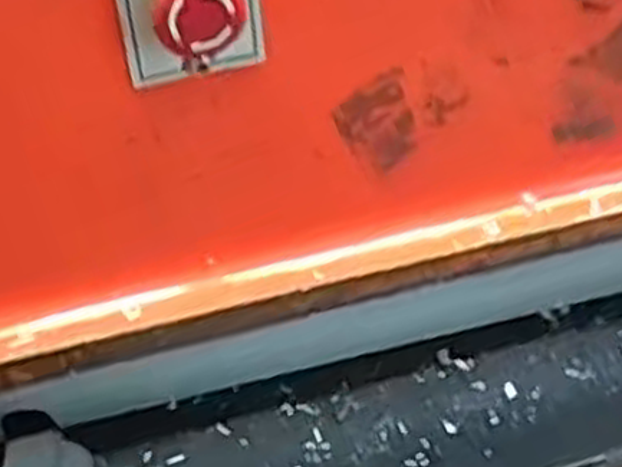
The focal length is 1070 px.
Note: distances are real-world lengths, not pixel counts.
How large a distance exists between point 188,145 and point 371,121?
0.090 m

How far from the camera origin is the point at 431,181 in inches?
21.89

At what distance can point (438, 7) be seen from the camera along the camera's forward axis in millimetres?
494

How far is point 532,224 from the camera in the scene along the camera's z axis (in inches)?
22.92

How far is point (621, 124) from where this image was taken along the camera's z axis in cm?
57.4

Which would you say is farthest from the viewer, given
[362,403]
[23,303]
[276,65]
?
[362,403]

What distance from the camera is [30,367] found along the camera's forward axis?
0.530m

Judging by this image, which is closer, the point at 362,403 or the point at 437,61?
the point at 437,61

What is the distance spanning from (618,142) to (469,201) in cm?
8.7

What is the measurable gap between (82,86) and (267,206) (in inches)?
4.66

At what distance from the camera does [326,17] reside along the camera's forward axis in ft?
1.566

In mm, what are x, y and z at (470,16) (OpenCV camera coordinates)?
(74, -101, 502)

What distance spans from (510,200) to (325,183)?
11.3 cm

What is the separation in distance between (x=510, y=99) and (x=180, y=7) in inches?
7.54

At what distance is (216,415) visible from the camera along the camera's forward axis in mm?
617

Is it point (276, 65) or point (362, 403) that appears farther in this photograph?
point (362, 403)

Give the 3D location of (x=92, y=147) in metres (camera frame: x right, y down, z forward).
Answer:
(-0.101, -0.040, 0.491)

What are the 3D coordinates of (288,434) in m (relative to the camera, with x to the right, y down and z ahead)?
(-0.013, 0.114, 0.601)

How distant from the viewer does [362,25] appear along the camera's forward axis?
0.485 metres

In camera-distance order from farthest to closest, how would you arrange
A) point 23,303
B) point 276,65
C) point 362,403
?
point 362,403 → point 23,303 → point 276,65

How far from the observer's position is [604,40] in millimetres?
533

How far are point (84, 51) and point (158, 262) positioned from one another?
0.422 ft

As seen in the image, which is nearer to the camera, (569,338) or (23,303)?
(23,303)
